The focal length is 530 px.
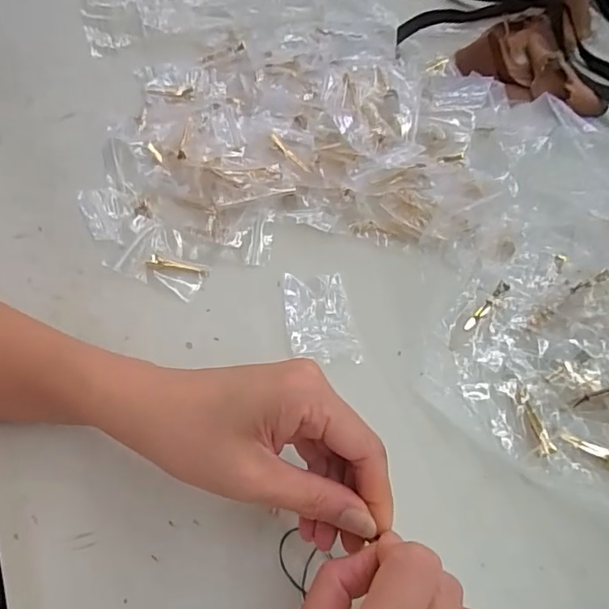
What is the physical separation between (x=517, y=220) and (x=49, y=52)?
0.451 metres

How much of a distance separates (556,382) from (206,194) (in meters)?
0.279

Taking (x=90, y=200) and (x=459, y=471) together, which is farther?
(x=90, y=200)

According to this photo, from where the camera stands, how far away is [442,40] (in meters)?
0.565

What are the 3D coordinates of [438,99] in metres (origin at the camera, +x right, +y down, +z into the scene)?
(0.113, -0.171, 0.465)

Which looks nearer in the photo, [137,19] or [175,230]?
[175,230]

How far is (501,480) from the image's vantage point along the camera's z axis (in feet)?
1.036

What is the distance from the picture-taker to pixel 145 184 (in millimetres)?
421

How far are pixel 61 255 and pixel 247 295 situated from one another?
0.460 ft

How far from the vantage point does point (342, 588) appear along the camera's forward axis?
0.716 ft

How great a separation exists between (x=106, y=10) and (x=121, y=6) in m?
0.016

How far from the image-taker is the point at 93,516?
0.961ft

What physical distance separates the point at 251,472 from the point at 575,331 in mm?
248

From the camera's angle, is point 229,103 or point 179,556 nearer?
point 179,556

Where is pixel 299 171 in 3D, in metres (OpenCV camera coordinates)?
(-0.004, -0.101, 0.419)

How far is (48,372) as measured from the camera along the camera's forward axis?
26.3cm

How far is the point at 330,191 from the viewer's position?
0.416m

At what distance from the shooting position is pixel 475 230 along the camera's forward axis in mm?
404

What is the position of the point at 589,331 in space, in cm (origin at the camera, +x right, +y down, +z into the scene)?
(18.9, 1.8, 35.7)

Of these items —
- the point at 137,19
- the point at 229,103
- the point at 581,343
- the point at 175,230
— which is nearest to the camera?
the point at 581,343

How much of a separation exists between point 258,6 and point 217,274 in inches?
12.62

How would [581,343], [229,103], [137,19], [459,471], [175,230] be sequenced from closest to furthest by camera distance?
1. [459,471]
2. [581,343]
3. [175,230]
4. [229,103]
5. [137,19]

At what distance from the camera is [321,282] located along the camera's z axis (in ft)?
1.256
